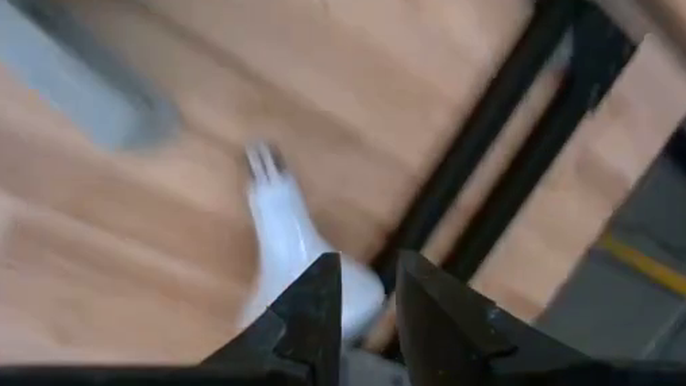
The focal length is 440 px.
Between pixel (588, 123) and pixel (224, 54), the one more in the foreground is pixel (224, 54).
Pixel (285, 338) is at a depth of 0.063 m.
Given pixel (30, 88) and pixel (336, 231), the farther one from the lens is pixel (336, 231).
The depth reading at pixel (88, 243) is 0.271 m.
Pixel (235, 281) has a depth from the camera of 0.312 m.
